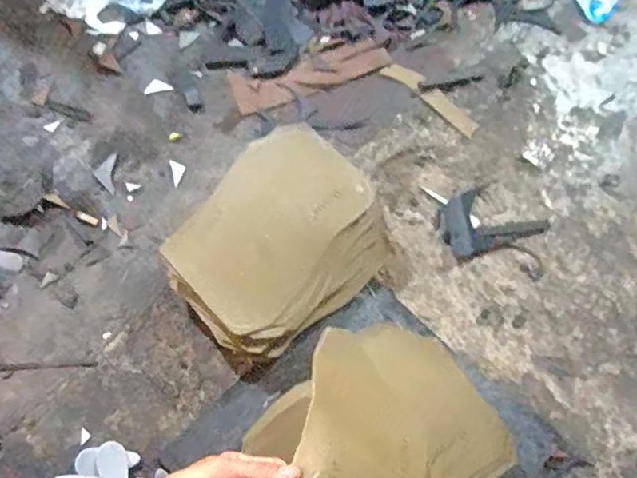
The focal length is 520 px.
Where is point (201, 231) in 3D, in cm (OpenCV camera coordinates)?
(-14.5, -0.8, 63.6)

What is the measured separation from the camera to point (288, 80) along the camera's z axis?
0.885 meters

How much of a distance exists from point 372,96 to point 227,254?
13.99 inches

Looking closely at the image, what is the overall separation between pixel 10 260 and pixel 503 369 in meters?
0.682

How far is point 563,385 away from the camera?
2.176 feet

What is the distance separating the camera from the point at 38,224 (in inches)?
29.21

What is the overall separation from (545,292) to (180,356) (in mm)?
474

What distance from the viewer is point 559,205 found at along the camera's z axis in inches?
30.45

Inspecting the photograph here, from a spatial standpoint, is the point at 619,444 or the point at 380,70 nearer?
the point at 619,444

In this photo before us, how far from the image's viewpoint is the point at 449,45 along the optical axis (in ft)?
2.905

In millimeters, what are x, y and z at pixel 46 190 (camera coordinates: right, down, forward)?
(-412, -73, 759)

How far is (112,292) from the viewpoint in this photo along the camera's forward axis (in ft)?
2.194

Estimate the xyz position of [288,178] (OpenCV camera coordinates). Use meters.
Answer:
(-0.040, -0.073, 0.664)

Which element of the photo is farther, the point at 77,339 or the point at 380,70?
the point at 380,70

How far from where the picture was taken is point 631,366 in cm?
68.3

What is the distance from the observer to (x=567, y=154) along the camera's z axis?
2.658 feet

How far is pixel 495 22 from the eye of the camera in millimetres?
915

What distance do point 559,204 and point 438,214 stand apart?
0.165m

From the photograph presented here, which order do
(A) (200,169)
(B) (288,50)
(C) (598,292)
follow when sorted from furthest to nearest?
1. (B) (288,50)
2. (A) (200,169)
3. (C) (598,292)

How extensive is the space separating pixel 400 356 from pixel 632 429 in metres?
0.302

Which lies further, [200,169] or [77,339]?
[200,169]

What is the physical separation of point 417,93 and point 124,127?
1.497 ft

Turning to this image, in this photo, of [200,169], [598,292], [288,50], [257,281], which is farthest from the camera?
[288,50]
